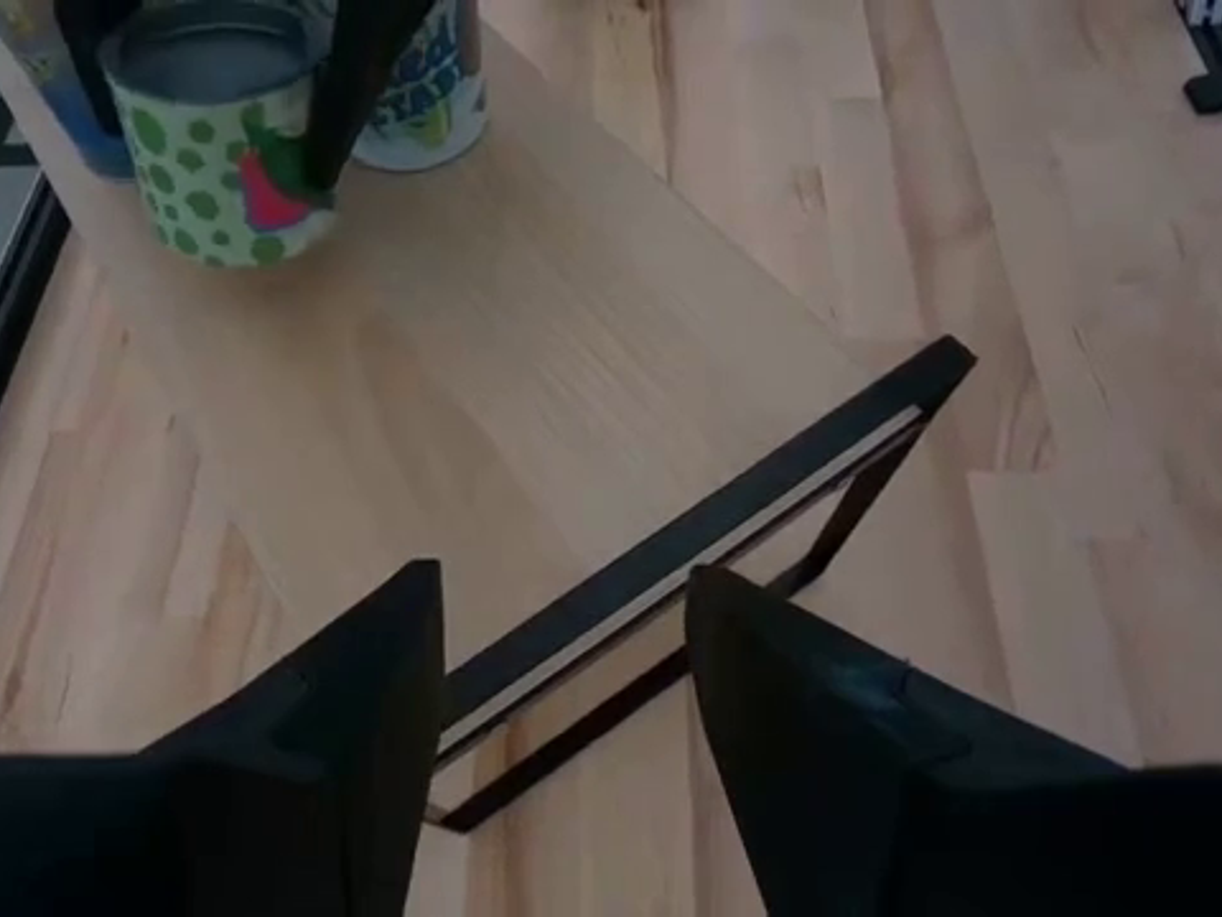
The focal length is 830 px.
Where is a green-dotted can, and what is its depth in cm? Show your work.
Position in the image: (210, 62)
Edges: (129, 140), (307, 127)
Span in pixels = sqrt((307 - 129)^2 + (140 - 127)^2) = 178 px
Real span: about 5.2 cm
Distance from the camera = focal length * real span / span in pixels = 830 * 5.2 / 178 = 24.2 cm
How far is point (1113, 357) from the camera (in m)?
0.424
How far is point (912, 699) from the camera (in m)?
0.069
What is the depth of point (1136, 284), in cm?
44.3
